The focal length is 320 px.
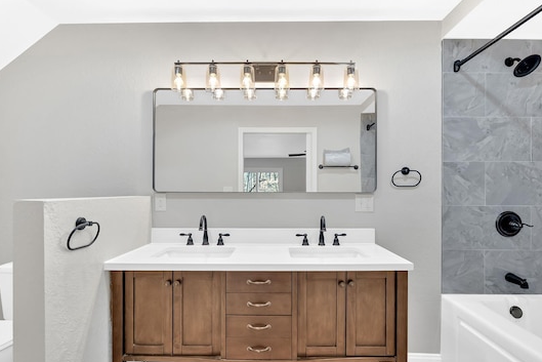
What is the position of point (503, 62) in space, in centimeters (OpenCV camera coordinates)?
(159, -81, 223)

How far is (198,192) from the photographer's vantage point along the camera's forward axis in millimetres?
2255

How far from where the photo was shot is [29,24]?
2.22 meters

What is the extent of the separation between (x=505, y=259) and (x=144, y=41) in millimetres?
2922

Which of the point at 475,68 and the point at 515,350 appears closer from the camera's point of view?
the point at 515,350

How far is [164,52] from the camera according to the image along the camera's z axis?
2.31 metres

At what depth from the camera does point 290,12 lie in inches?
87.0

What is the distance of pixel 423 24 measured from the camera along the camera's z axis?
7.44 feet

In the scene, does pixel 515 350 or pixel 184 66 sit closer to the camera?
pixel 515 350

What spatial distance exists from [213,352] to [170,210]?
1.01 m

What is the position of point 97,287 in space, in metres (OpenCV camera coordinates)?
(-0.86, 0.53, 1.58)

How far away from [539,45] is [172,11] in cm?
250

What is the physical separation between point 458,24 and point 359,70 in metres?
0.65

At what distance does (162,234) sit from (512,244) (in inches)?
95.0

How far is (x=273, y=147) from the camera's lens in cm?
222

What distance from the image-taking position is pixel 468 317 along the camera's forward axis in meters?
1.85

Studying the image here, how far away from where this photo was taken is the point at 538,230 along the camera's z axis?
2178 mm

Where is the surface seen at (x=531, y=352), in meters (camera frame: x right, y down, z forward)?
(1.13, 0.74, 1.37)

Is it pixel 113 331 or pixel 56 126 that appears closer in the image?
pixel 113 331

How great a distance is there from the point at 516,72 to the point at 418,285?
157cm

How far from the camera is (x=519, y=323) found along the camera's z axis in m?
2.03
